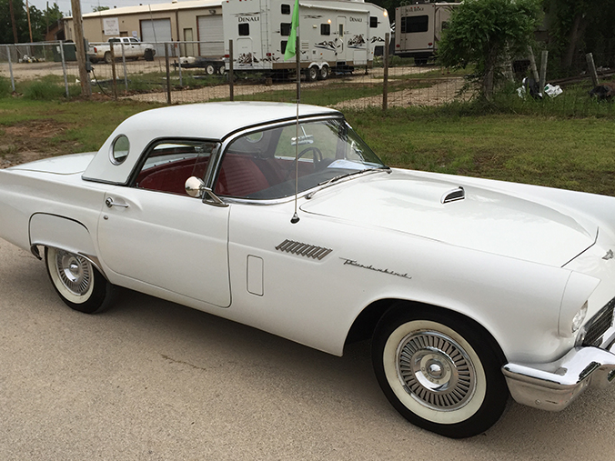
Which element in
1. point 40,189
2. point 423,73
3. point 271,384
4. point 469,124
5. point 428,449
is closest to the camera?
point 428,449

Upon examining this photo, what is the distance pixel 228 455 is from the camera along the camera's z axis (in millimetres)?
2863

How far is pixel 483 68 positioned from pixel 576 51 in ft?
22.2

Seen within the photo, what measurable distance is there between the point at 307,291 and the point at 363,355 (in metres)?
0.89

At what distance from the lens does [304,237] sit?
320cm

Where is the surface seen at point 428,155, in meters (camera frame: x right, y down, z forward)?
(1.79, -1.10, 9.15)

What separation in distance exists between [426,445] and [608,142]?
788cm

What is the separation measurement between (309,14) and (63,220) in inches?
838

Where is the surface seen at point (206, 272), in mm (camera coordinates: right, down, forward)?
(-584, 243, 3556)

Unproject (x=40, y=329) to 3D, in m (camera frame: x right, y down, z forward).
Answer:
(-1.86, 0.69, 4.23)

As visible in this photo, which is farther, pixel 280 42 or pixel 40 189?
pixel 280 42

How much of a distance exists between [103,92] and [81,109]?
11.4 ft

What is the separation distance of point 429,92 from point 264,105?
12821 millimetres

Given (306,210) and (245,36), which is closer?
(306,210)

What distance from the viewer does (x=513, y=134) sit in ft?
34.4

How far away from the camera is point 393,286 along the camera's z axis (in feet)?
9.54

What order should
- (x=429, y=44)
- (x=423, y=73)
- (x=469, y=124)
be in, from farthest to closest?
(x=429, y=44)
(x=423, y=73)
(x=469, y=124)

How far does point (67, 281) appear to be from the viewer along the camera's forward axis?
4536mm

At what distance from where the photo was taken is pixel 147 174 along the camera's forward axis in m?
4.03

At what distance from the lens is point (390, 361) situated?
3073 mm

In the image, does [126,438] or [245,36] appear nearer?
[126,438]

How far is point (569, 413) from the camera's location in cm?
323

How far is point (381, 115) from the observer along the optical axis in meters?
13.4
